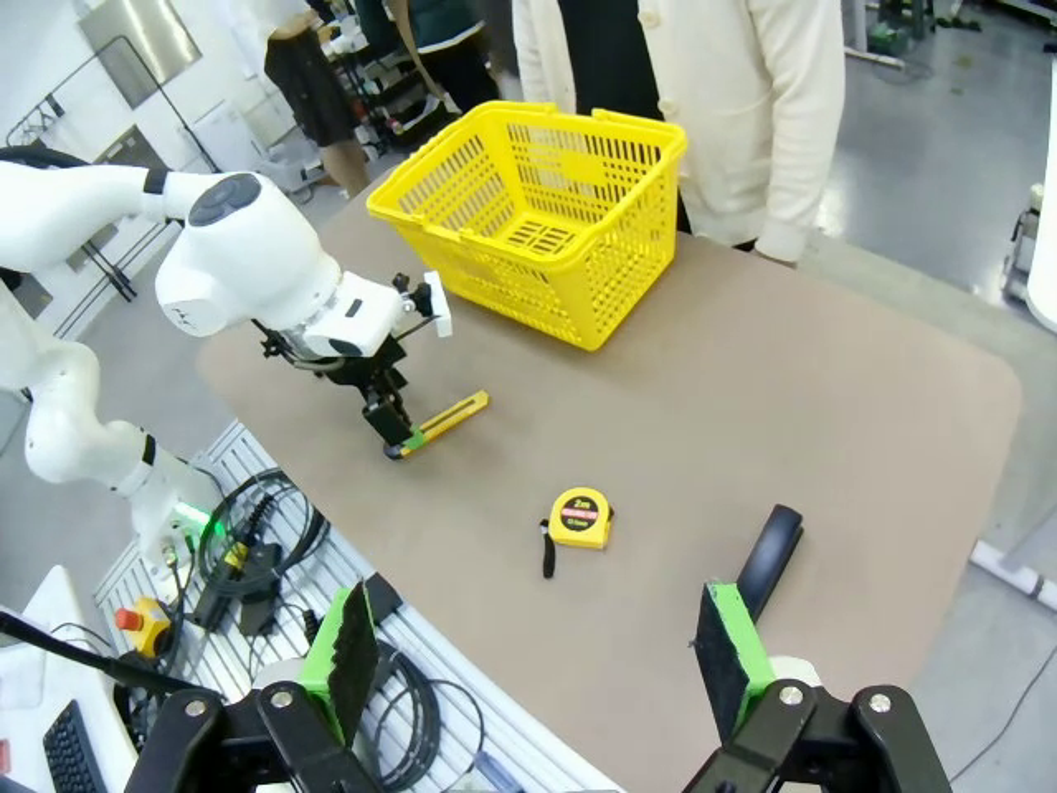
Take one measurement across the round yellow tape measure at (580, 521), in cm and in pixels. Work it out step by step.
True size ≈ 7.4 cm
Edges: (545, 541), (609, 506)
Apparent size = √((609 − 545)² + (541 − 506)²) = 73 px
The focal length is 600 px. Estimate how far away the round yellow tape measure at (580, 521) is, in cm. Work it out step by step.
Depth = focal length × true size ÷ apparent size = 600 × 7.4 ÷ 73 = 60.8 cm
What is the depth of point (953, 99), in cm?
214.1
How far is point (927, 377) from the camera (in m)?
0.560
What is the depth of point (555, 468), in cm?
64.9
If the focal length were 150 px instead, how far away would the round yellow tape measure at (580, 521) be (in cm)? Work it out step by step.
Depth = focal length × true size ÷ apparent size = 150 × 7.4 ÷ 73 = 15.2 cm
